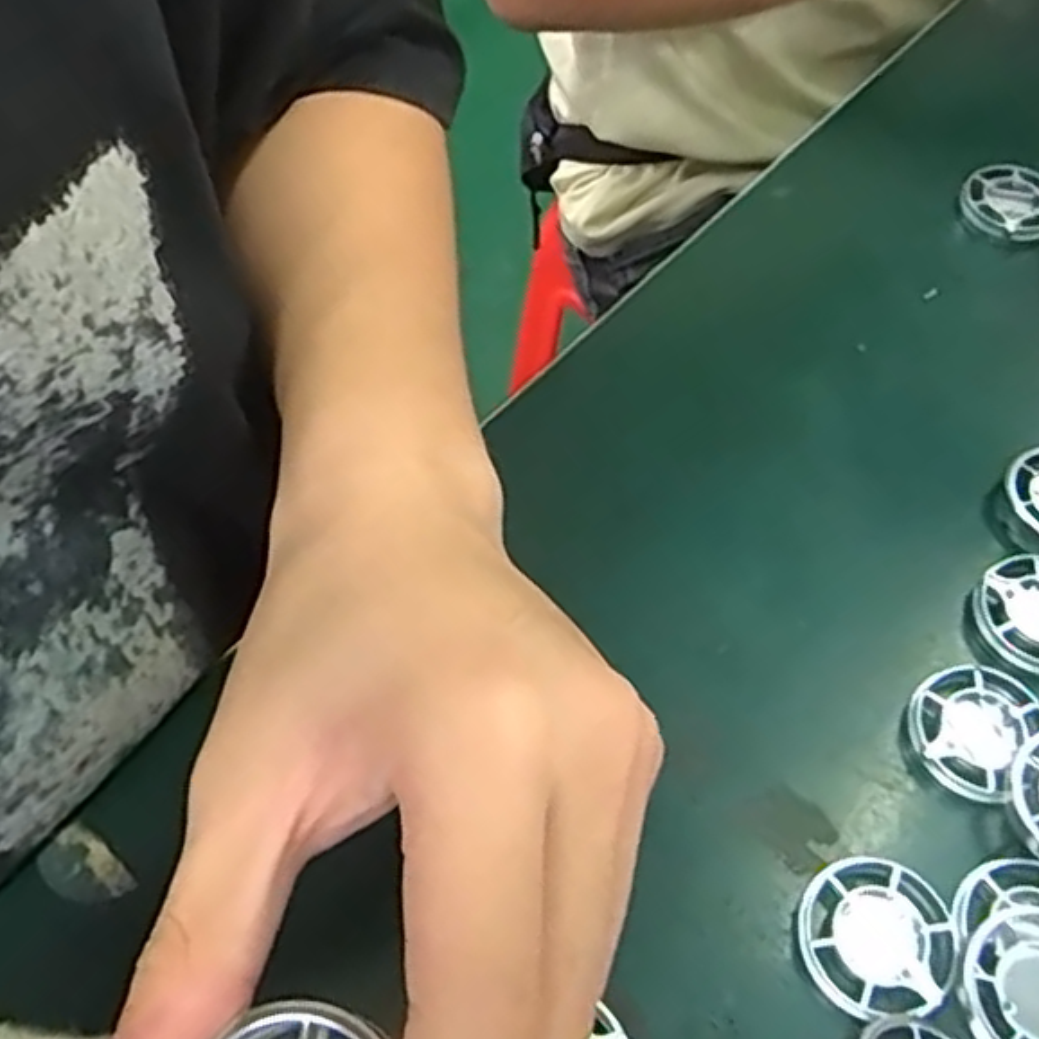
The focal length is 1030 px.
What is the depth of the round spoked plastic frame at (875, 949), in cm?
26.6
